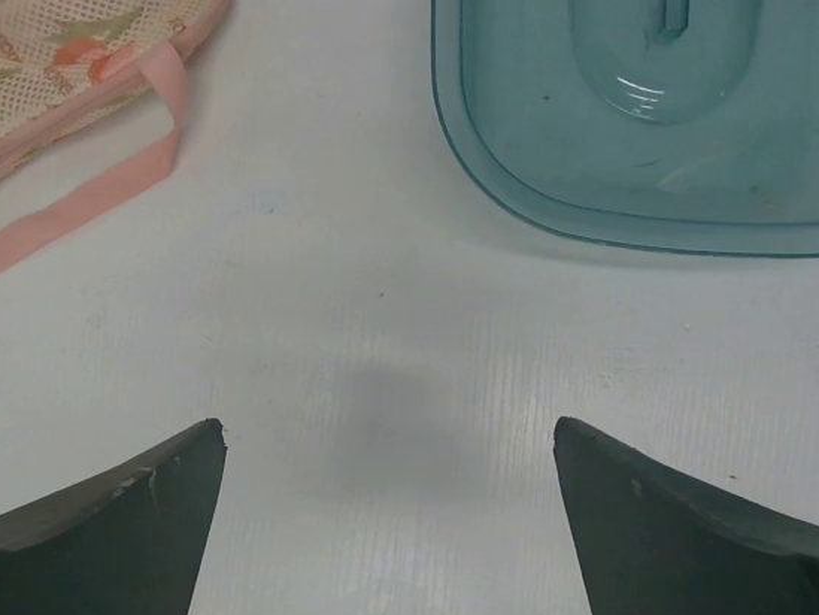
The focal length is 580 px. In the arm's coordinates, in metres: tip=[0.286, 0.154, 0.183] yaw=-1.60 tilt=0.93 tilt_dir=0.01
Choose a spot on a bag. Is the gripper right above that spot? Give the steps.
Bag: at (14, 75)
Going straight down, the gripper lands at: (408, 411)
Offset right in the picture ≈ -0.199 m
Offset up in the picture ≈ 0.171 m
Picture right, in the arm's axes = (cos(yaw), sin(yaw)) = (cos(-1.60), sin(-1.60)) = (-0.029, -1.000)
Picture up, in the arm's axes = (-sin(yaw), cos(yaw)) = (1.000, -0.029)
Move = offset right × picture right + offset up × picture up = -0.199 × (-0.029, -1.000) + 0.171 × (1.000, -0.029) = (0.177, 0.194) m
New position = tip + move = (0.286, 0.154) + (0.177, 0.194) = (0.463, 0.348) m
Distance to move = √(0.177² + 0.194²) = 0.263 m
Lined up (within 0.02 m)? 0.263 ≥ 0.02, so no
